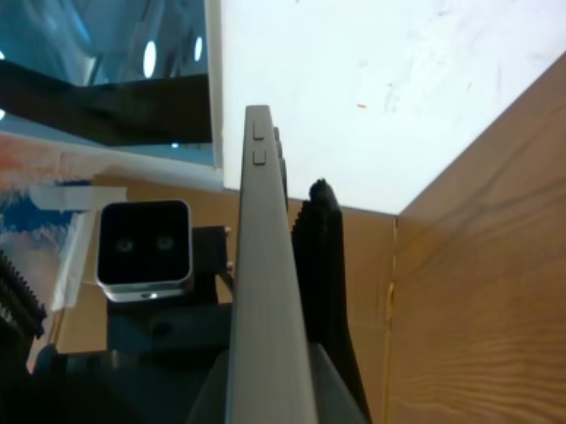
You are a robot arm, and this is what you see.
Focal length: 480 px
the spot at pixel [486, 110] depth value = 58.3 centimetres.
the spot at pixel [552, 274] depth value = 44.4 centimetres.
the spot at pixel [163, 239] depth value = 20.6 centimetres.
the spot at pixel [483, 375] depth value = 53.1 centimetres.
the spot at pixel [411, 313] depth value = 76.6 centimetres.
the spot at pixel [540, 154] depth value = 49.3 centimetres.
